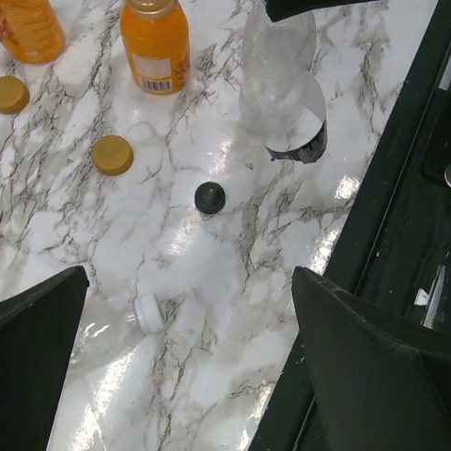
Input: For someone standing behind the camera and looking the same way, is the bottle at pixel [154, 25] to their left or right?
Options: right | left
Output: left
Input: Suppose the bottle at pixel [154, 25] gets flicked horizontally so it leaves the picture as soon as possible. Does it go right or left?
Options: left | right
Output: left
